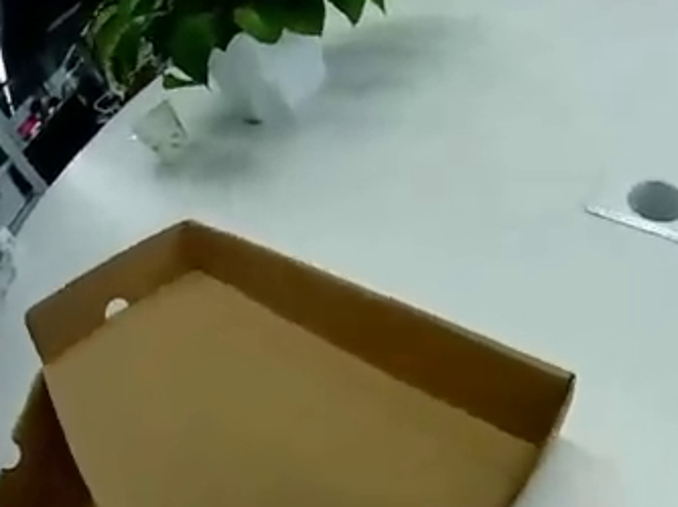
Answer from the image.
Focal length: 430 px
How far apart are the point at 376,169 and the point at 622,357 in real space, point to point? Measure in centimeters. A rough figure will do. Answer: around 25 centimeters
Could you work out the distance between the point at 490,224 and the point at 173,422? Measure in centimeters. A rough figure will do. Answer: around 22 centimeters
From the camera's point of view, which is nearer: the point at 524,315 or the point at 490,224? Answer: the point at 524,315
What's the camera's distance to the point at 573,317? Measure in centimeters. A rough figure will do. Answer: around 20 centimeters
